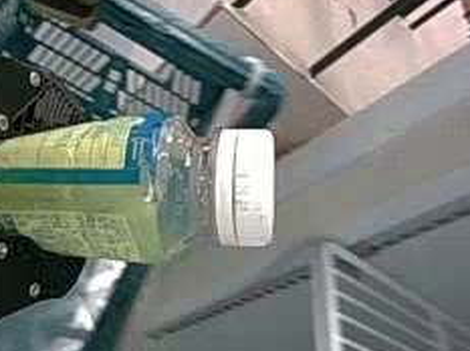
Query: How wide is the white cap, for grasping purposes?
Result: 1.9 cm
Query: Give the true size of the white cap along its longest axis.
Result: 3.9 cm
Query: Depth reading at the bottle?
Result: 13.5 cm
